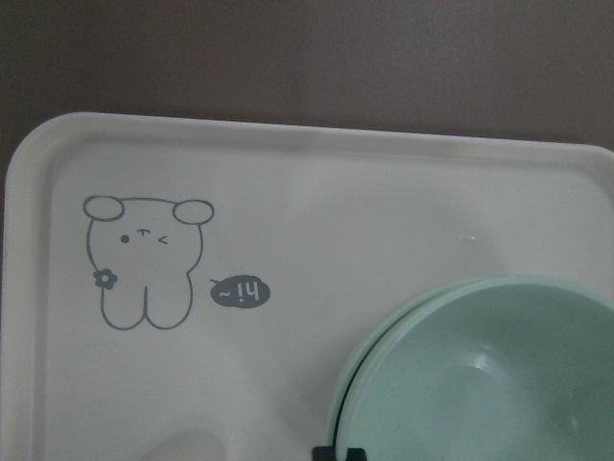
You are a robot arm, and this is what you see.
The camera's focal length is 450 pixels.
The spot at pixel (187, 155) is at a depth of 213 millimeters.
The z-distance from the camera to the spot at pixel (526, 61) is 233 millimeters.
The actual distance between the spot at pixel (107, 302) and the spot at pixel (187, 155) is close to 79 millimeters.
Straight-line distance, the spot at pixel (74, 90) to the spot at pixel (172, 326): 120 millimeters.
In camera coordinates, the spot at pixel (45, 191) has a depth of 206 millimeters.
The distance from the camera to the spot at pixel (583, 443) is 189 millimeters.
The camera's distance to the spot at pixel (172, 326) comes out to 213 millimeters.
In this image, the depth of the spot at pixel (107, 302) is roughly 210 millimeters.
